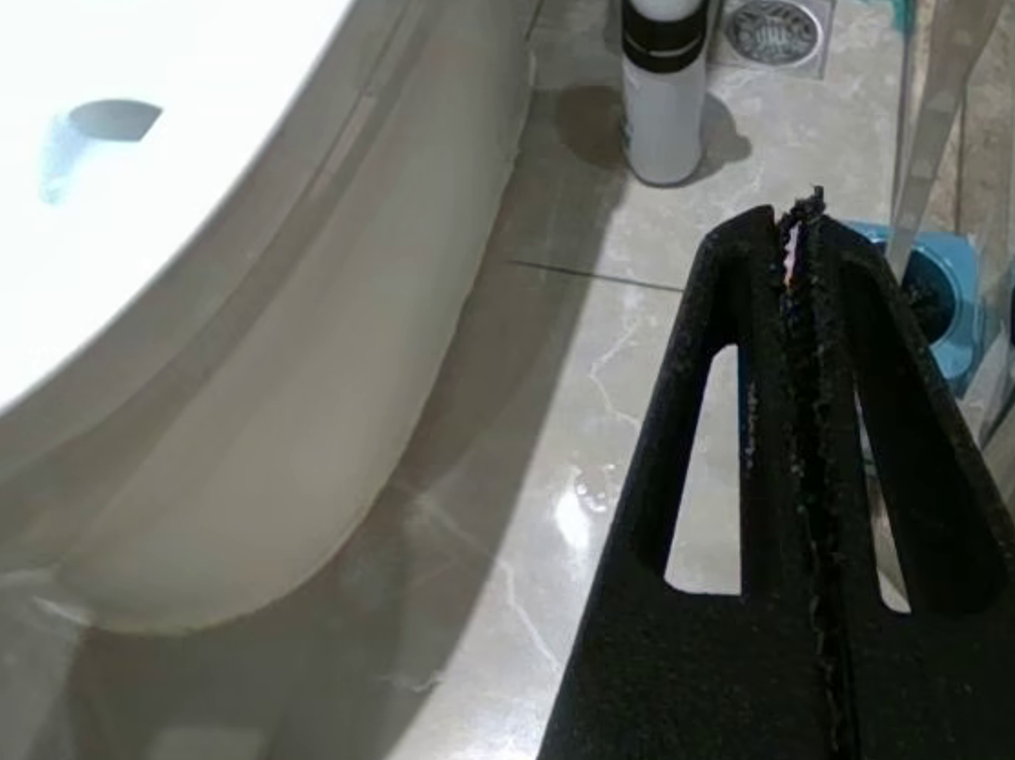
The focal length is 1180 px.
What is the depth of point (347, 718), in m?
0.710
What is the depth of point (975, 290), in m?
0.657
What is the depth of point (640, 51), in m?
0.813
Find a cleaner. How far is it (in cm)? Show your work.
Position in the image: (666, 22)
Edge pixels: (620, 20), (712, 21)
Size in the image = √((712 - 620)² + (21 - 20)²) = 92 px
True size ≈ 6.3 cm
Depth = focal length · true size / size in the image = 1180 · 6.3 / 92 = 80.8 cm
